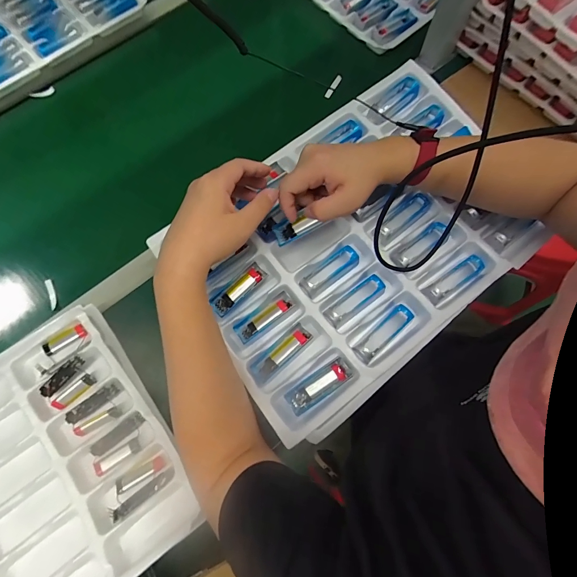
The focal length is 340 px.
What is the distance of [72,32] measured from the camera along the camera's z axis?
63.9 centimetres

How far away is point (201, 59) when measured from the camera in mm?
682

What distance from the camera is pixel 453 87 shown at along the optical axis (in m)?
0.594

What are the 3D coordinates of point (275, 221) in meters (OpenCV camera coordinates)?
(-0.017, -0.087, 0.447)

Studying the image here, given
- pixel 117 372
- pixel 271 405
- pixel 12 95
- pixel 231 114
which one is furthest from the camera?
pixel 231 114

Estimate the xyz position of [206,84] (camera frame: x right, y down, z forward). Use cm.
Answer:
(-17.9, -44.2, 73.8)

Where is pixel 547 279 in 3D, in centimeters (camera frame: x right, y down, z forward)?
(67.2, -2.3, 88.4)

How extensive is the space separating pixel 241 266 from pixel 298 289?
0.083 m

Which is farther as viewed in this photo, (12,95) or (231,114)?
(231,114)

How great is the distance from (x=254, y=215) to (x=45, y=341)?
33.0cm

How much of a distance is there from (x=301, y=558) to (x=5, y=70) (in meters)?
0.870

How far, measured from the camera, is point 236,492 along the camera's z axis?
1.059 ft

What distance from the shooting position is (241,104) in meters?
0.777

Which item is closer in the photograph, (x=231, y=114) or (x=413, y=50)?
(x=413, y=50)

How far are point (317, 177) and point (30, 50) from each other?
2.154 ft

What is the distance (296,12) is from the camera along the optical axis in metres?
0.692

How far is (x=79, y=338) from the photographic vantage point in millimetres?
453

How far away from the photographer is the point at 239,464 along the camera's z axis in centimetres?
33.8

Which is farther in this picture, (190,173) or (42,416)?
(190,173)

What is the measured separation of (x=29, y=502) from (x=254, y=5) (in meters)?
0.940

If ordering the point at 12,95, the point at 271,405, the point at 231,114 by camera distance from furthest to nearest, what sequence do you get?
the point at 231,114
the point at 12,95
the point at 271,405

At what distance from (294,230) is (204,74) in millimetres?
512

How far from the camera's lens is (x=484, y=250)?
0.434m
